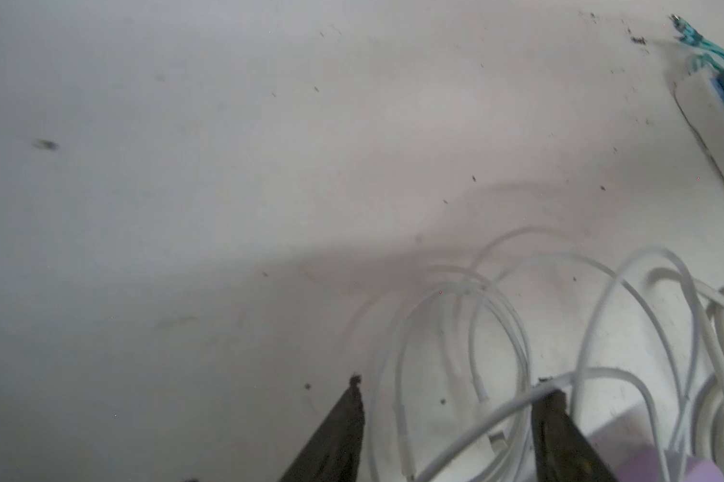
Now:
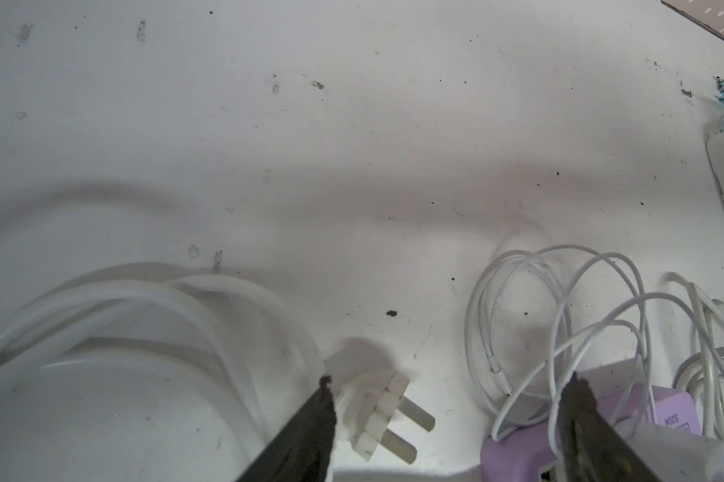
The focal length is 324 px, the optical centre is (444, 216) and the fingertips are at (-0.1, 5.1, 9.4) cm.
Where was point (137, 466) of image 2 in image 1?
out of view
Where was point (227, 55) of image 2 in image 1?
out of view
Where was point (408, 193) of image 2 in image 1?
[221, 271]
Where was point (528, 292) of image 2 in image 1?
[442, 365]
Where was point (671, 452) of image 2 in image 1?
out of view
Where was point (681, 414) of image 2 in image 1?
out of view
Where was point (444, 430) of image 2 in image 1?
out of view
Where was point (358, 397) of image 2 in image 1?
out of view
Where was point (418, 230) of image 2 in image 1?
[241, 324]
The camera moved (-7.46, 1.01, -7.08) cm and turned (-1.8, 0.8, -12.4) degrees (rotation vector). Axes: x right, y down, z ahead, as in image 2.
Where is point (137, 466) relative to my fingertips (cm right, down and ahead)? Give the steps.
Match in image 1: out of view, so can't triangulate
Estimated depth ≈ 12.3 cm
Right of the camera ≈ -11.7 cm
Down from the camera ≈ 8.9 cm
From the fingertips = (right, down, depth) - fingertips = (-11.7, 8.9, 12.3) - (-0.1, 5.1, 9.4) = (-11.6, 3.8, 2.9) cm
Between the fingers? no
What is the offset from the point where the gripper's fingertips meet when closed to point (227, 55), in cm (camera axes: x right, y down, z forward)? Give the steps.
Match in image 1: out of view, so can't triangulate
Estimated depth ≈ 17.8 cm
Right of the camera ≈ -11.9 cm
Down from the camera ≈ -8.3 cm
From the fingertips = (right, down, depth) - fingertips = (-11.9, -8.3, 17.8) - (-0.1, 5.1, 9.4) = (-11.8, -13.4, 8.4) cm
Between the fingers? no
